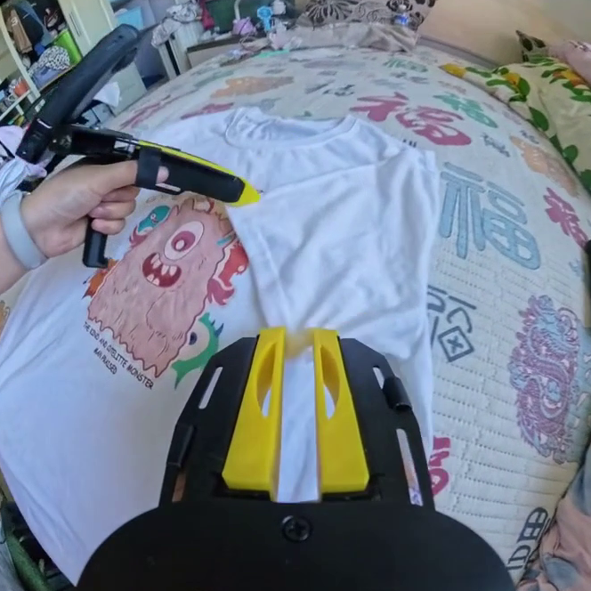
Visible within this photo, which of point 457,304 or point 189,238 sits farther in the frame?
point 189,238

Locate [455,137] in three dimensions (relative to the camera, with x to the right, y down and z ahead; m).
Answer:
(0.261, -0.277, 0.330)

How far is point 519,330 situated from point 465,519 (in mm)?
177

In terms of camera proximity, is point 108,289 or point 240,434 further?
point 108,289

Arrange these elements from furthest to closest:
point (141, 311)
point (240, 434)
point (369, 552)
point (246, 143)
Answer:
point (246, 143)
point (141, 311)
point (240, 434)
point (369, 552)

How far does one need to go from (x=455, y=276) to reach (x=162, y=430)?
0.29 metres

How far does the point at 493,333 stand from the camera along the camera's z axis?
18.1 centimetres

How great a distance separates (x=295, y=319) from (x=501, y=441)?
20.6 cm

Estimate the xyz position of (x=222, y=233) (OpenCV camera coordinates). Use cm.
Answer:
(-7.5, -6.5, 25.3)

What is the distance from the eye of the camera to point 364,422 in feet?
0.22

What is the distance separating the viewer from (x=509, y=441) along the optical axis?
0.14m

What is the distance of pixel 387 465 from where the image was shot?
0.178 ft

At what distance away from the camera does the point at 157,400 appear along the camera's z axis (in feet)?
0.58

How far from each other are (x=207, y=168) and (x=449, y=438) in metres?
0.31

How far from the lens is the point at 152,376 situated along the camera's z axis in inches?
7.38

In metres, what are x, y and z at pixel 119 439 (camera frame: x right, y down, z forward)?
(-0.157, 0.118, 0.162)

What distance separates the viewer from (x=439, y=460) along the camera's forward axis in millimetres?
141

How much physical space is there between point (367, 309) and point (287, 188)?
16.3 centimetres

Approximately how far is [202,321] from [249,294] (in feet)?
0.16

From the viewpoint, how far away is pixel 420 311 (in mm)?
194

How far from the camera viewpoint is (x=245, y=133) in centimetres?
34.9

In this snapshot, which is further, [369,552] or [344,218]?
[344,218]

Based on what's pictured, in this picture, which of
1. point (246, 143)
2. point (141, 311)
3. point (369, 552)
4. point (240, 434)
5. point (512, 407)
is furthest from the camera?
point (246, 143)
